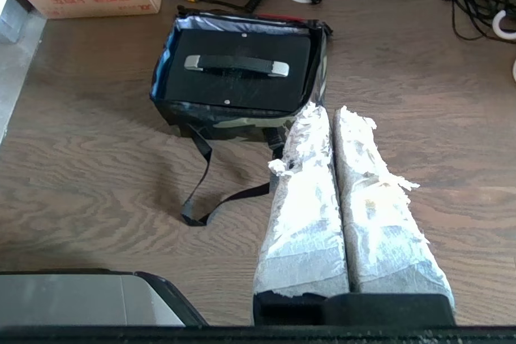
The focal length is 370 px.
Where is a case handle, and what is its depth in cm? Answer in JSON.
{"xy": [275, 68], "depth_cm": 66.9}
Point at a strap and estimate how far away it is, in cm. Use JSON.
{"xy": [272, 135], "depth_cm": 65.5}
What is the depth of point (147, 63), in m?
0.89
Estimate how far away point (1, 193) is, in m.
0.78
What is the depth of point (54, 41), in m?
0.94
